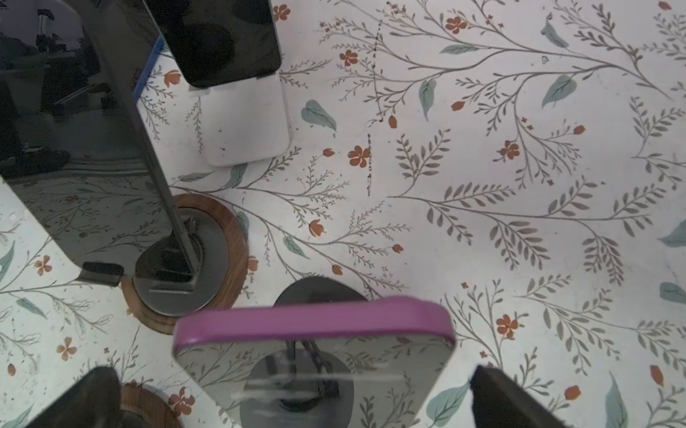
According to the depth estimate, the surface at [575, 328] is 25.9 centimetres from the camera.
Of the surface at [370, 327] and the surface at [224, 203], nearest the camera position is the surface at [370, 327].
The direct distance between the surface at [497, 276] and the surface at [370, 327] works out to 20.1 centimetres.
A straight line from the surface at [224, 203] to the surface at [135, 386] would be 13.1 centimetres long.
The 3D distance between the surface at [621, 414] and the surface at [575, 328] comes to 4.7 centimetres.
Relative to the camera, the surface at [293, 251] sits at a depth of 26.6 centimetres.
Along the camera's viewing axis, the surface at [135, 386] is 24.5 centimetres out.
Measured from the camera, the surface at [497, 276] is 26.5 centimetres away.
